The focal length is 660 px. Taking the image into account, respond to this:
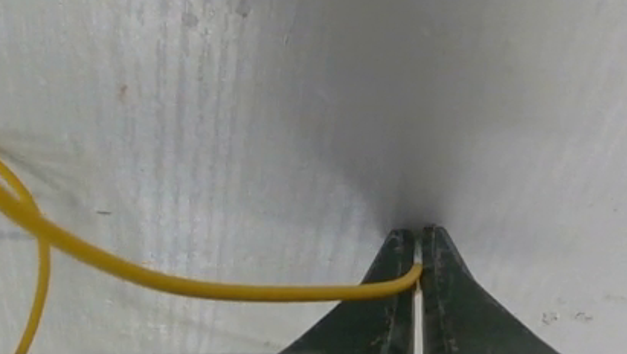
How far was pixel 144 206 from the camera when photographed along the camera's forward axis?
14.3cm

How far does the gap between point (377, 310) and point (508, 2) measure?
0.198 feet

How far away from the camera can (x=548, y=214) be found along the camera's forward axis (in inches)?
5.69

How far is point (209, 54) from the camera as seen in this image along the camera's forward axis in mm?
121

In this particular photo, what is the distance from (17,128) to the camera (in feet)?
0.433

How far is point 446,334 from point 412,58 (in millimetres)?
57

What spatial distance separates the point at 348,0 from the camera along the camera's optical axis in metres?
0.114

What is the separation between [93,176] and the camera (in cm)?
13.9

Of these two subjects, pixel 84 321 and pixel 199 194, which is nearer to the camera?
pixel 199 194

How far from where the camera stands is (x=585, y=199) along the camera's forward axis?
14.2cm

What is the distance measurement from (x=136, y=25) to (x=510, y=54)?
0.222ft

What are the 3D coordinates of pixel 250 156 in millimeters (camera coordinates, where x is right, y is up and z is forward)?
(-12, 5, 135)

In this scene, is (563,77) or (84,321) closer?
(563,77)

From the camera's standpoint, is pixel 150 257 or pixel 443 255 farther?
pixel 150 257

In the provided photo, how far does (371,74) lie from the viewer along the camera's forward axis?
12.3 cm

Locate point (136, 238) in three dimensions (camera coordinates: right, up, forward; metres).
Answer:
(-0.038, -0.013, 0.149)

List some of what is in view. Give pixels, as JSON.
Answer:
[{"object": "orange-yellow cable", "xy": [157, 279]}]

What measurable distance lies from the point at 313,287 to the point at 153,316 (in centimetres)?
4.1
